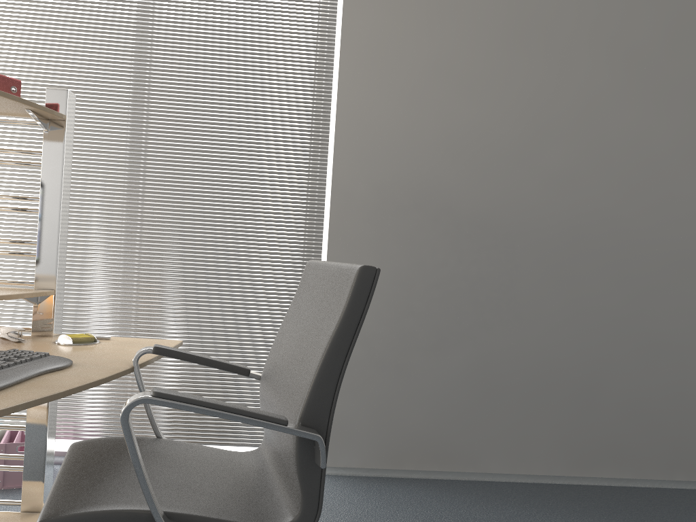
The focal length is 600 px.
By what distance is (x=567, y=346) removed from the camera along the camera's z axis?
3031 mm

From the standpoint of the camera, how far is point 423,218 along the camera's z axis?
2.98m

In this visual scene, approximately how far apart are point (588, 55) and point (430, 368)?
5.76 feet

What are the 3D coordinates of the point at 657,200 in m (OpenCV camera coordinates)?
(1.57, -0.31, 3.06)

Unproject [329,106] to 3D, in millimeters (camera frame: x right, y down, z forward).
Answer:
(-90, -773, 3014)

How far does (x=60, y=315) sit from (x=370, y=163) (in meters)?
1.56

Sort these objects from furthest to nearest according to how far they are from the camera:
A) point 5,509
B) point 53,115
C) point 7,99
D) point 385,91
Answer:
point 385,91
point 5,509
point 53,115
point 7,99

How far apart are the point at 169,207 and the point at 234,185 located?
332 mm

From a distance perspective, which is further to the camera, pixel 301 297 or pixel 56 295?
pixel 56 295

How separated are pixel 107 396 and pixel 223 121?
57.7 inches

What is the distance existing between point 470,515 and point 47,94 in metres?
2.30

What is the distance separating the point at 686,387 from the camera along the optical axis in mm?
3077

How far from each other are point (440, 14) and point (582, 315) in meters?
1.66

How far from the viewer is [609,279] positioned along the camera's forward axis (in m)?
3.04

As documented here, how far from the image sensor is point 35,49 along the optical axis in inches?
115

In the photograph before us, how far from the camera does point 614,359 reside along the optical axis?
3.05 metres

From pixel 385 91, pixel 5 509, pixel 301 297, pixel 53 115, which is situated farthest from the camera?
pixel 385 91

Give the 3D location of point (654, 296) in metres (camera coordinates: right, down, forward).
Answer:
(1.56, 0.18, 3.06)

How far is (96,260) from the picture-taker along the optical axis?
294 cm

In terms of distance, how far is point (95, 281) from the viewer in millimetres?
2944

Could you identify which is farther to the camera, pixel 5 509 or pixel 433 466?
pixel 433 466

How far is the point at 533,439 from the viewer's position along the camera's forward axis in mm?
3025
